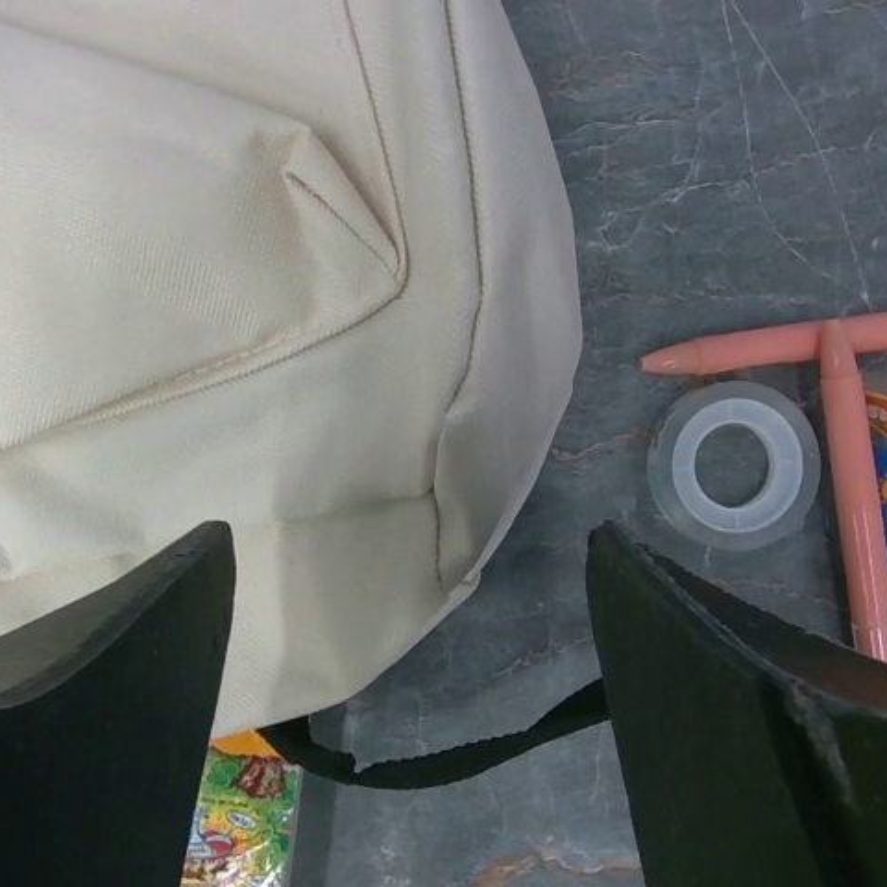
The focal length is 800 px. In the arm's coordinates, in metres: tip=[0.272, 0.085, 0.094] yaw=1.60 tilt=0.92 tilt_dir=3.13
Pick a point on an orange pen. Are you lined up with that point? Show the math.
Orange pen: pixel (850, 453)
Going straight down, the gripper lands at: (406, 529)
Gap right in the picture ≈ 0.130 m
Gap up in the picture ≈ 0.018 m
Picture right, in the arm's axes = (cos(yaw), sin(yaw)) = (cos(1.60), sin(1.60)) = (-0.029, 1.000)
Picture up, in the arm's axes = (-sin(yaw), cos(yaw)) = (-1.000, -0.029)
Move = gap right * picture right + gap up * picture up = 0.130 * (-0.029, 1.000) + 0.018 * (-1.000, -0.029) = (-0.022, 0.129) m
New position = tip + move = (0.272, 0.085) + (-0.022, 0.129) = (0.250, 0.214) m
Length of the move = sqrt((-0.022)^2 + 0.129^2) = 0.131 m
Lined up (within 0.02 m)? 0.131 >= 0.02, so no
